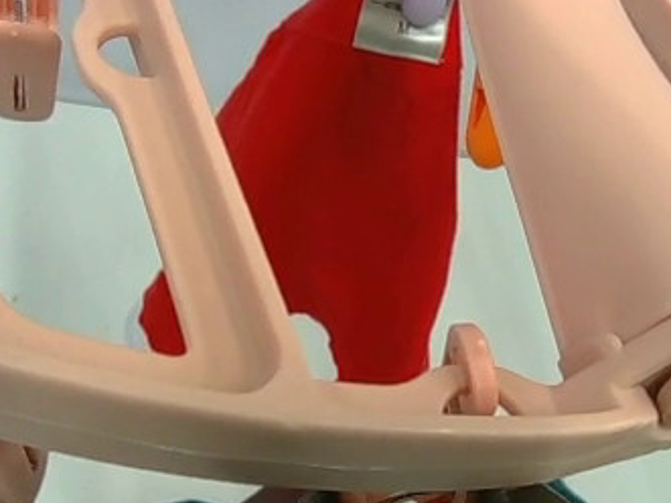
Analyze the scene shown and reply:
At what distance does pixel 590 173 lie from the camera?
10.8 cm

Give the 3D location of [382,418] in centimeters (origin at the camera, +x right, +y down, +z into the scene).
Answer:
(0.5, 1.9, 9.1)

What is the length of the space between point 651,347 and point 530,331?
0.63 metres

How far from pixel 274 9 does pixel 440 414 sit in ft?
2.09

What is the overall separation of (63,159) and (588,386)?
63.3 centimetres

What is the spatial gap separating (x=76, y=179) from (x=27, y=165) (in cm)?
3.7

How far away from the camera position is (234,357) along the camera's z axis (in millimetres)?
95

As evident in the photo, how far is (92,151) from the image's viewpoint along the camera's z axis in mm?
690

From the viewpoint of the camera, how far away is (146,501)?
20.39 inches

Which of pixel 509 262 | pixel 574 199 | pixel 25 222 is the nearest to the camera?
pixel 574 199

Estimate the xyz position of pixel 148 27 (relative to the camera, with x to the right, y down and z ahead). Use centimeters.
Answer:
(-2.6, -3.2, 12.1)

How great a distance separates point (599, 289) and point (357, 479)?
41 millimetres

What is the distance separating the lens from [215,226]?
104 millimetres

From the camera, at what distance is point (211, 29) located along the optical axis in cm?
70.0

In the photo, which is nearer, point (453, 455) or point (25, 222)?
point (453, 455)

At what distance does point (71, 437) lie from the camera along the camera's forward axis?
0.09 metres

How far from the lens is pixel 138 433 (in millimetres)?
85

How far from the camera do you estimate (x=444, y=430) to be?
91mm

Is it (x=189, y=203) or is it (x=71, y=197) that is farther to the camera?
(x=71, y=197)

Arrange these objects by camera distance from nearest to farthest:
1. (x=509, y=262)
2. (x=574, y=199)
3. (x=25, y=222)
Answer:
(x=574, y=199), (x=25, y=222), (x=509, y=262)

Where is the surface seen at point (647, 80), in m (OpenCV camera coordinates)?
(0.045, -0.025, 0.114)

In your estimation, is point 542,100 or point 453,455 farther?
point 542,100

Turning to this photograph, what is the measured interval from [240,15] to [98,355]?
642 mm
